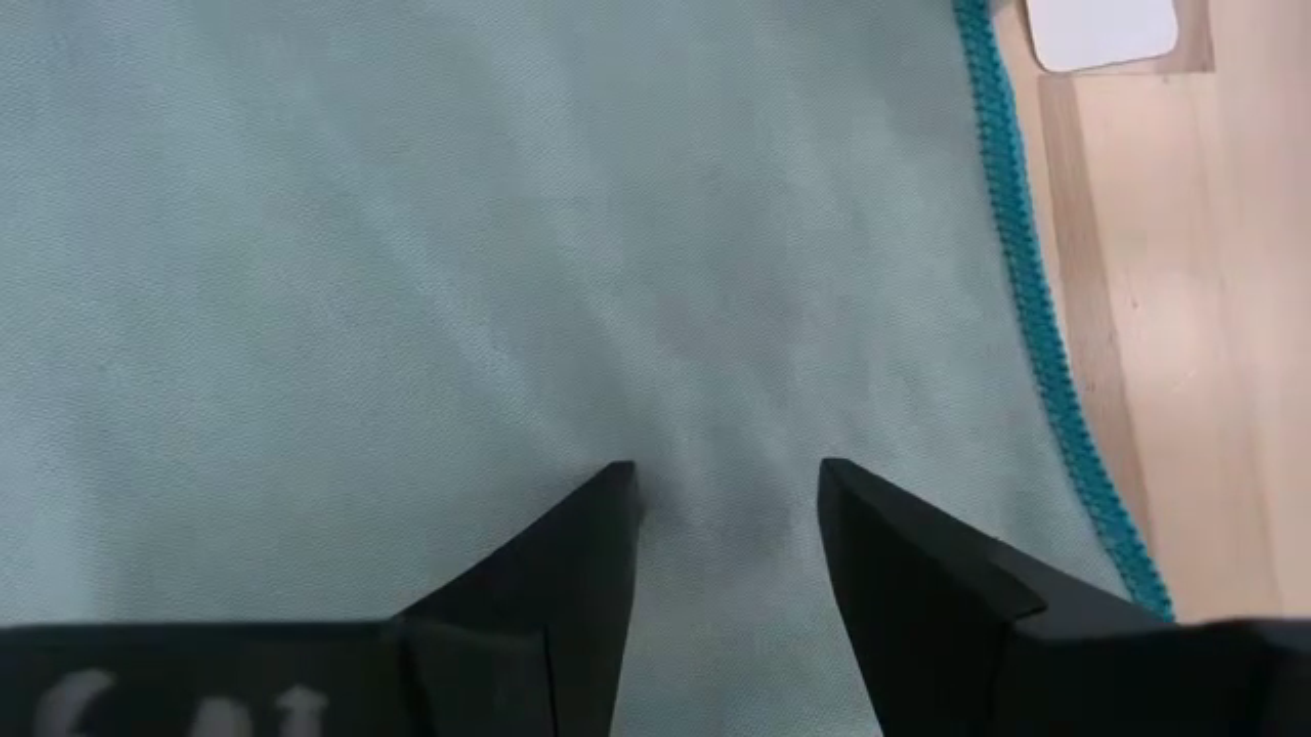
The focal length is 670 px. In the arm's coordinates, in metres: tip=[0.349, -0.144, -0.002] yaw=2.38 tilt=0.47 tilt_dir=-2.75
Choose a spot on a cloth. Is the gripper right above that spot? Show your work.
Cloth: at (715, 492)
Going straight down, the gripper lands at: (718, 490)
Gap right in the picture ≈ -0.001 m
Gap up in the picture ≈ 0.000 m
Picture right, in the arm's axes = (cos(yaw), sin(yaw)) = (cos(2.38), sin(2.38)) = (-0.724, 0.690)
Picture up, in the arm's axes = (-sin(yaw), cos(yaw)) = (-0.690, -0.724)
Move = gap right × picture right + gap up × picture up = -0.001 × (-0.724, 0.690) + 0.000 × (-0.690, -0.724) = (0.001, -0.001) m
Target = tip + move = (0.349, -0.144) + (0.001, -0.001) = (0.350, -0.145) m
Distance to move = √(0.001² + (-0.001)²) = 0.001 m
Lined up (within 0.02 m)? 0.001 < 0.02, so yes
